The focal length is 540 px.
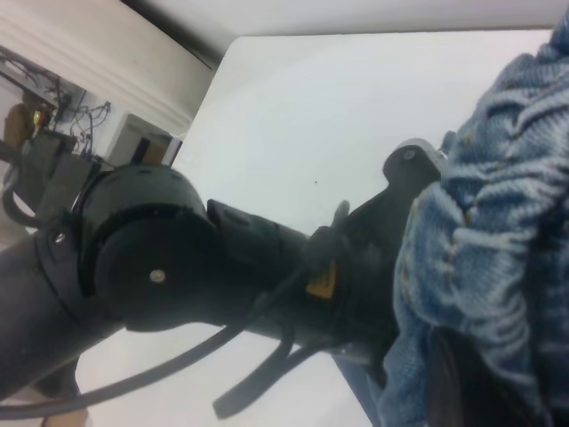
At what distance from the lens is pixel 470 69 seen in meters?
0.465

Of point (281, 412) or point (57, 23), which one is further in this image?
point (57, 23)

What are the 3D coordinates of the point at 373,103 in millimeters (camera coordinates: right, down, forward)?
(96, -118, 553)

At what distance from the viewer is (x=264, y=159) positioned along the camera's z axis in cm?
68.4

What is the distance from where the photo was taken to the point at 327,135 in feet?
1.960

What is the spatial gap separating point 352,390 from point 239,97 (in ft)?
1.638

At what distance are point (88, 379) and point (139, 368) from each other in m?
0.189

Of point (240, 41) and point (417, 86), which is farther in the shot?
point (240, 41)

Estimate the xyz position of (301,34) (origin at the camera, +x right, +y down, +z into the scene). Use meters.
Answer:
(0.031, -0.255, 0.748)

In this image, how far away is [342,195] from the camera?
54.2 cm

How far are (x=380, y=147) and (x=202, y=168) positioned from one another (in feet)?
1.220

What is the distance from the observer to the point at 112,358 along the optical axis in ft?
2.735

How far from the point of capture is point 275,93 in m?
0.723

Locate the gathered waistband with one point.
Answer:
(498,232)

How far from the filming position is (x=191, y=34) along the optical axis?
955mm

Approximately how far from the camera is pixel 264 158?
2.248 ft

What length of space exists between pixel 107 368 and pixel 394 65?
61.0 cm
